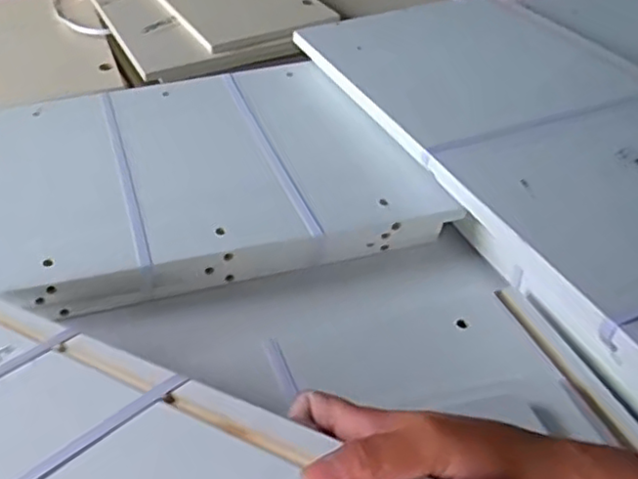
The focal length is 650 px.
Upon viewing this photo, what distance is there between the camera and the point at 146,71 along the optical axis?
1274mm

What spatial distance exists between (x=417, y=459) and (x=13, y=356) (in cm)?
31.9

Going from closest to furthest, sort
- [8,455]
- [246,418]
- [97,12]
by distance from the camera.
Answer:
[246,418] < [8,455] < [97,12]

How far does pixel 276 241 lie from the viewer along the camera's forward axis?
0.71 m

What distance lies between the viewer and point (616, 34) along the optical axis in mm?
1143

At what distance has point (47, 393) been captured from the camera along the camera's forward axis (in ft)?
1.51

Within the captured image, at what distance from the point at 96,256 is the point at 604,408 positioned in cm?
49.3

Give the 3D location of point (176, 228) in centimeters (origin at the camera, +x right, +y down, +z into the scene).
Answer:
(-16.1, -1.3, 70.2)

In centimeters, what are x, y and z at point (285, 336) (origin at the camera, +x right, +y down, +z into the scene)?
(-4.6, 11.9, 80.7)

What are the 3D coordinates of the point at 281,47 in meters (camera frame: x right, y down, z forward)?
(-0.078, -0.368, 1.244)

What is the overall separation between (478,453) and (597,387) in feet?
1.22

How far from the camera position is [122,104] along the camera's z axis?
891mm

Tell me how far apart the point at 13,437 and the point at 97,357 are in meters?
0.09

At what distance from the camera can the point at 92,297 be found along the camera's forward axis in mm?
653

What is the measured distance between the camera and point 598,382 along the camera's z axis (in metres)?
0.66

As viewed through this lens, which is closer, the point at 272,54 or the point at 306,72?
the point at 306,72

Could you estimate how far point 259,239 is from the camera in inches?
27.78

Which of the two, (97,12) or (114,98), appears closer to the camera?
(114,98)

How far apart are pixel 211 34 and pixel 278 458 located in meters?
1.74

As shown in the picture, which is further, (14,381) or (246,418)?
(14,381)

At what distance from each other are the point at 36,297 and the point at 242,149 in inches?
12.97

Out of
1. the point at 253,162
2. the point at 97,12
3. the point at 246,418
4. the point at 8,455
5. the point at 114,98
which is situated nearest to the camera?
the point at 246,418

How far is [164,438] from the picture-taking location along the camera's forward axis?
368mm
